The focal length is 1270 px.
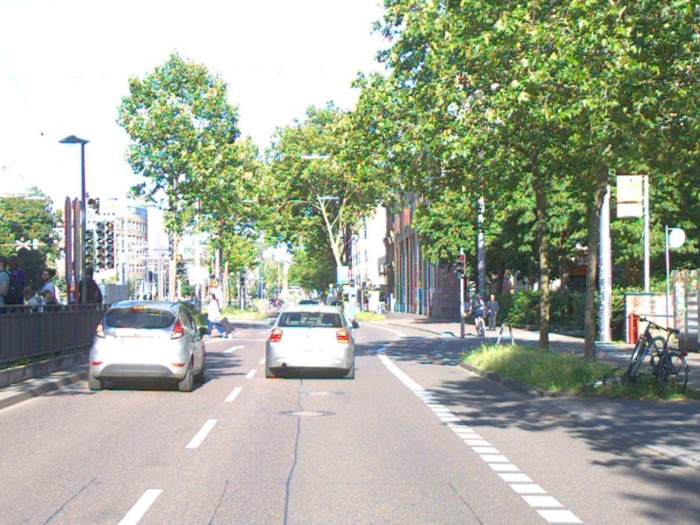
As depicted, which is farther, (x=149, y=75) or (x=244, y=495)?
(x=149, y=75)

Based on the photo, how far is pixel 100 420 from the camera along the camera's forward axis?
16.3 meters

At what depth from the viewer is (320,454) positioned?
13.0 meters

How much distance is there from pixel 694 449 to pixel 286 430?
4.83 metres

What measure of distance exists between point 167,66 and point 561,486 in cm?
4734

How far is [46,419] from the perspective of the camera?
16.5 meters

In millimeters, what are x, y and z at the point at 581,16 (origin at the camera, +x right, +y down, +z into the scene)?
(4149, -4191, 22928)

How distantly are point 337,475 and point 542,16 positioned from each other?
53.0 ft

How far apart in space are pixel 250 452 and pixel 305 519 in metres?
4.02

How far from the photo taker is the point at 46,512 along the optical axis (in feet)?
30.7

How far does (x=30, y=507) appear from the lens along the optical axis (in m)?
9.41

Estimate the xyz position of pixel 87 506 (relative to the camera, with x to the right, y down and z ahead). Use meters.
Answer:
(-1.99, 1.77, 9.61)

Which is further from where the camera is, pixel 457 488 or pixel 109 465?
pixel 109 465

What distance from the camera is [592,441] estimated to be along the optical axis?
1453cm

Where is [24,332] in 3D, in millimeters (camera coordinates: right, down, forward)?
(-5458, 1118, 21195)

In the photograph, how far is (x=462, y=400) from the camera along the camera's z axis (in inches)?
801

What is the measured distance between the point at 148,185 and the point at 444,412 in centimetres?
4047

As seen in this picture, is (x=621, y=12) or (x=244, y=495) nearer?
(x=244, y=495)

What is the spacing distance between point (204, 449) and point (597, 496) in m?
4.64

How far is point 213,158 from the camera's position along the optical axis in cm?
5777

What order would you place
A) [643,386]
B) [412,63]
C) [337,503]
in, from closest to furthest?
[337,503] < [643,386] < [412,63]

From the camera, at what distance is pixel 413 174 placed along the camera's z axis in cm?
2825

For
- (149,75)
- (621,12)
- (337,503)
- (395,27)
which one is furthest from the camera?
(149,75)
